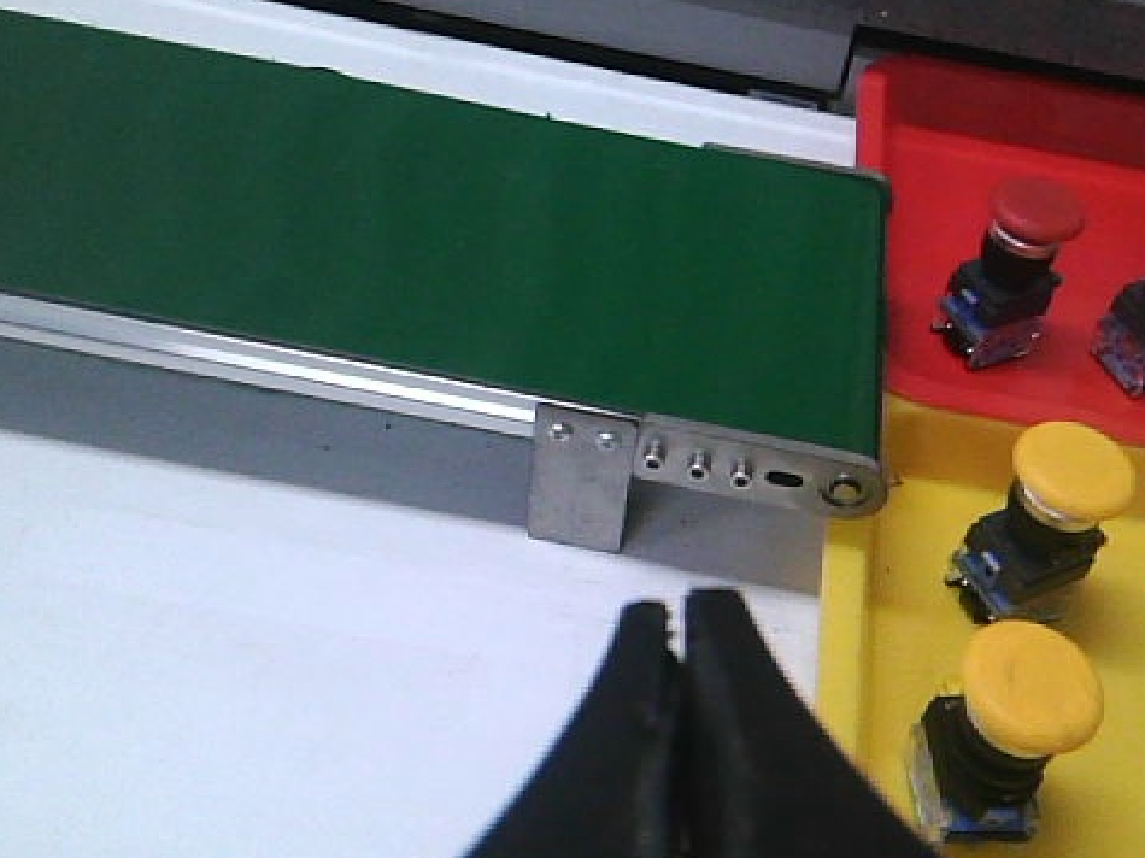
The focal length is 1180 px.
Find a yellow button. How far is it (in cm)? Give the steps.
Pixel: (1030, 688)
Opposite edges: (963, 688), (1100, 688)
Span in pixels = 1100 - 963 = 137 px
Actual span ≈ 3.6 cm
Distance = focal length · actual span / span in pixels = 1180 · 3.6 / 137 = 31.0 cm
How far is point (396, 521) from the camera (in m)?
0.417
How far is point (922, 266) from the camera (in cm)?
54.8
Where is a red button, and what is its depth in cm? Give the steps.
Pixel: (1035, 210)
Opposite edges: (991, 212), (1081, 212)
Span in pixels = 1081 - 991 = 90 px
Actual span ≈ 3.5 cm
Distance = focal length · actual span / span in pixels = 1180 · 3.5 / 90 = 45.9 cm
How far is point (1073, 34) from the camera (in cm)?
57.7
